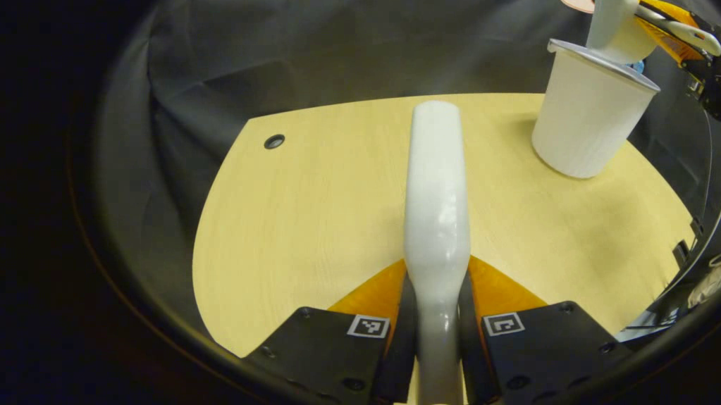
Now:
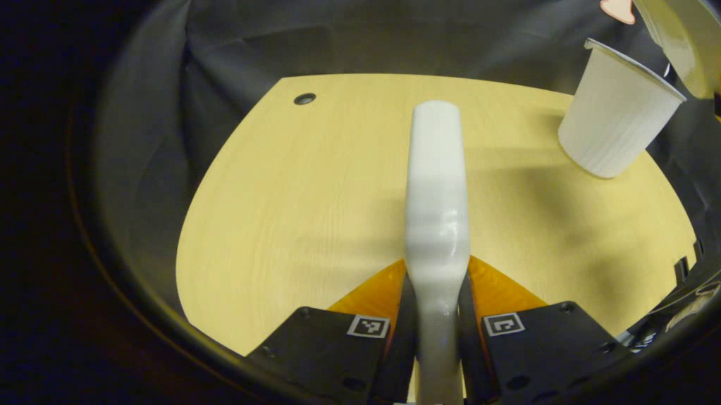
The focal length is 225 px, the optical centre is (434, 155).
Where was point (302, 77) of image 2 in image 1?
[269, 115]
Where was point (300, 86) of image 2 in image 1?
[269, 124]
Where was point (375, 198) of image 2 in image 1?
[361, 237]
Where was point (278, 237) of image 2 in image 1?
[281, 284]
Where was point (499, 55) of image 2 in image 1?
[461, 66]
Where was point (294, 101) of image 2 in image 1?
[266, 141]
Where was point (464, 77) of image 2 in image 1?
[430, 93]
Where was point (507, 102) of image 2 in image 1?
[476, 113]
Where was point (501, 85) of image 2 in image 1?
[468, 95]
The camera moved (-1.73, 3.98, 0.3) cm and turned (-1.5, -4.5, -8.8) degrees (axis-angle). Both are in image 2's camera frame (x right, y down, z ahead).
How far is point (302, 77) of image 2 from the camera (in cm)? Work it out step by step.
In image 1: (269, 115)
Lens distortion: too large to triangulate
Estimated depth ≈ 55.1 cm
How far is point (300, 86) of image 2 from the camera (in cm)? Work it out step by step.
In image 1: (269, 124)
Lens distortion: too large to triangulate
Estimated depth ≈ 50.7 cm
